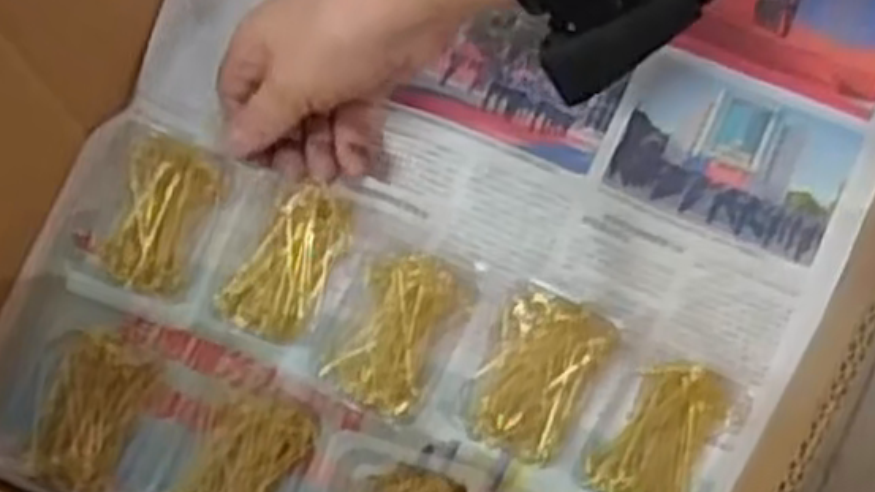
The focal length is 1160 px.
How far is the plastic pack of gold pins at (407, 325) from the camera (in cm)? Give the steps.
Opposite edges: (437, 255), (360, 408)
Real size ≈ 7.7 cm
Size in the image = sqrt((437 - 360)^2 + (408 - 255)^2) = 171 px
Distance from the camera = focal length * real size / size in the image = 1160 * 7.7 / 171 = 52.2 cm
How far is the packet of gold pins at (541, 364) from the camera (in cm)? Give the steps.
Opposite edges: (575, 301), (499, 452)
Real size ≈ 7.5 cm
Size in the image = sqrt((575 - 499)^2 + (452 - 301)^2) = 169 px
Distance from the camera = focal length * real size / size in the image = 1160 * 7.5 / 169 = 51.5 cm
